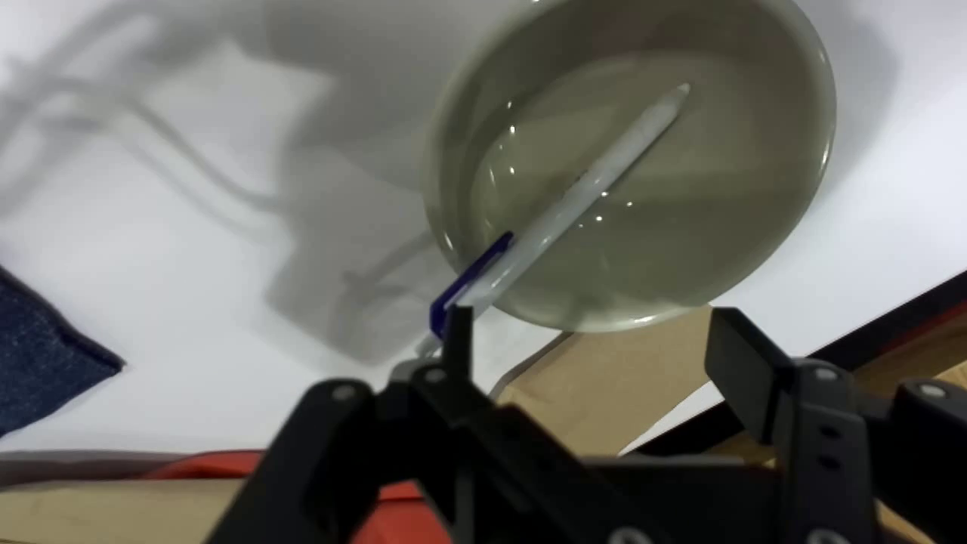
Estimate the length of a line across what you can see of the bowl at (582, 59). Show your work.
True span ≈ 12.8 cm
Edge pixels: (425, 165), (825, 165)
Apparent span = 825 - 425 = 400 px
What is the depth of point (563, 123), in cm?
21.9
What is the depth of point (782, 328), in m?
0.316
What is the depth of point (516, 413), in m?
0.100
